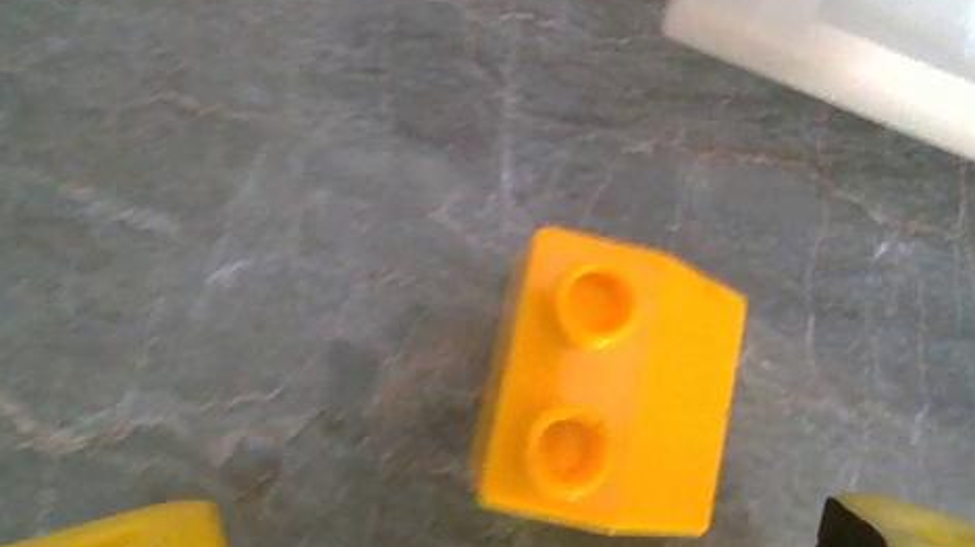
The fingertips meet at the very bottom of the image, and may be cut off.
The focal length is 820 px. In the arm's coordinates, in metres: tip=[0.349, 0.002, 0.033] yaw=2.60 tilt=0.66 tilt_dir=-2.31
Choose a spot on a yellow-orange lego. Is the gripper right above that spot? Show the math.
Yellow-orange lego: pixel (610, 383)
Where the gripper would land: (494, 515)
Gap right in the picture ≈ 0.010 m
Gap up in the picture ≈ 0.019 m
Picture right, in the arm's axes = (cos(yaw), sin(yaw)) = (cos(2.60), sin(2.60)) = (-0.857, 0.516)
Picture up, in the arm's axes = (-sin(yaw), cos(yaw)) = (-0.516, -0.857)
Move = gap right × picture right + gap up × picture up = 0.010 × (-0.857, 0.516) + 0.019 × (-0.516, -0.857) = (-0.018, -0.011) m
Goal = tip + move = (0.349, 0.002) + (-0.018, -0.011) = (0.331, -0.009) m
Length of the move = √((-0.018)² + (-0.011)²) = 0.021 m
Lined up (within 0.02 m)? 0.021 ≥ 0.02, so no
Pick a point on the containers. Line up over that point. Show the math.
Containers: pixel (932, 9)
Where the gripper would land: (494, 515)
Gap right in the picture ≈ 0.047 m
Gap up in the picture ≈ 0.060 m
Picture right, in the arm's axes = (cos(yaw), sin(yaw)) = (cos(2.60), sin(2.60)) = (-0.857, 0.516)
Picture up, in the arm's axes = (-sin(yaw), cos(yaw)) = (-0.516, -0.857)
Move = gap right × picture right + gap up × picture up = 0.047 × (-0.857, 0.516) + 0.060 × (-0.516, -0.857) = (-0.071, -0.027) m
Goal = tip + move = (0.349, 0.002) + (-0.071, -0.027) = (0.278, -0.025) m
Length of the move = √((-0.071)² + (-0.027)²) = 0.076 m
Lined up before moving (within 0.02 m)? 0.076 ≥ 0.02, so no
